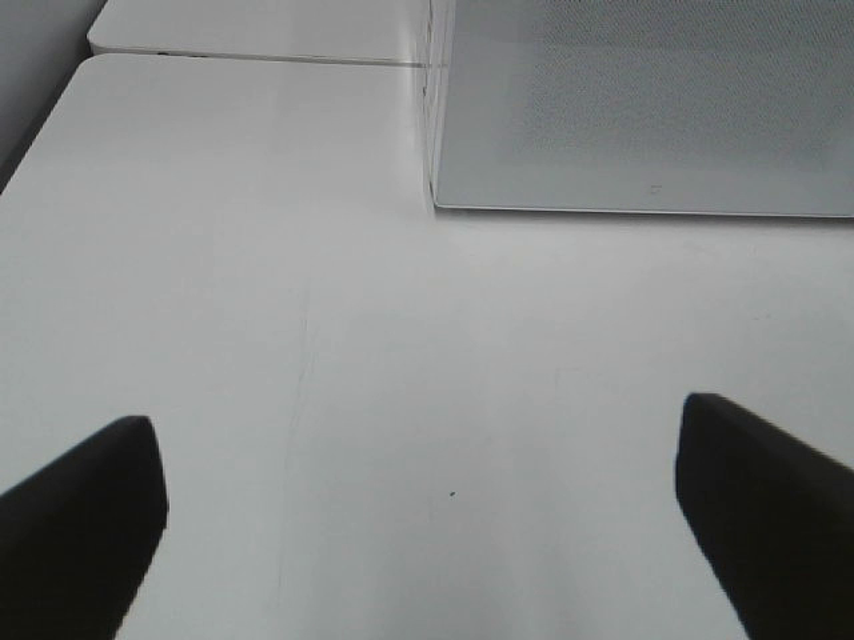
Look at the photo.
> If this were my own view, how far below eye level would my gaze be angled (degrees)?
About 50°.
